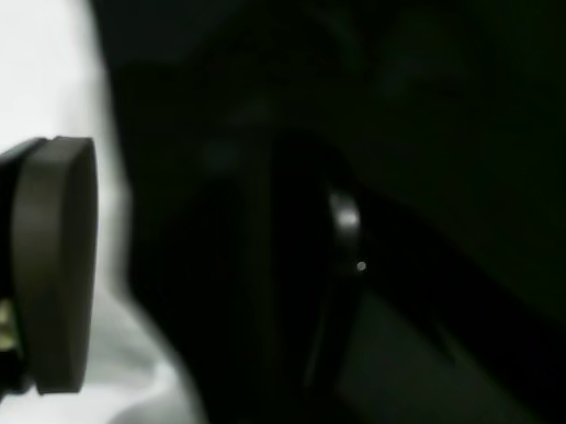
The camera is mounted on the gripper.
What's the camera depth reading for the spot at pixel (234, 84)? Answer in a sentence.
Its depth is about 141 millimeters.

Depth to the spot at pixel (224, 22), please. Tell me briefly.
About 139 millimeters from the camera.

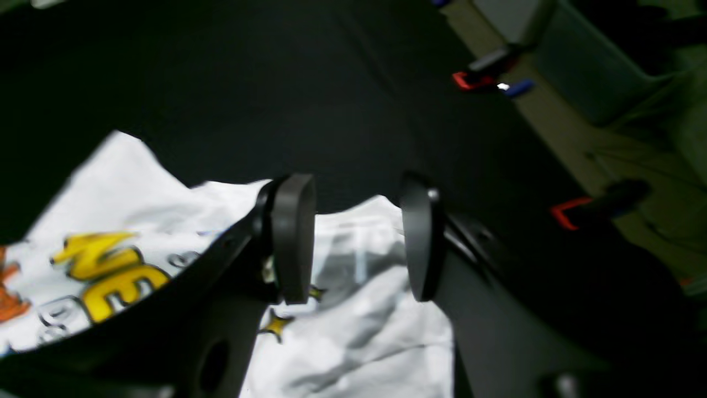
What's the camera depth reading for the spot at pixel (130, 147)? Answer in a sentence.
Its depth is about 339 millimeters.

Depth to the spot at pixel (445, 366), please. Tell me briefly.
About 266 millimeters from the camera.

